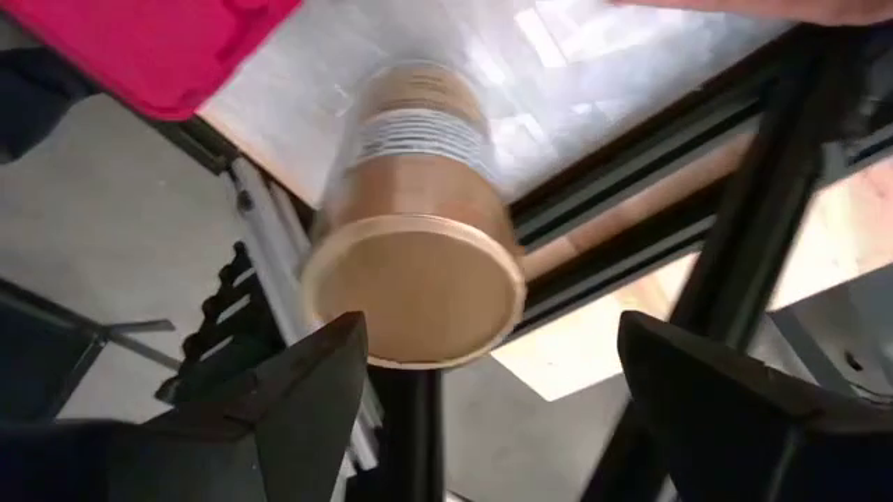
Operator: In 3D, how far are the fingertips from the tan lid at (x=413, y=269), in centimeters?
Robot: 2.7
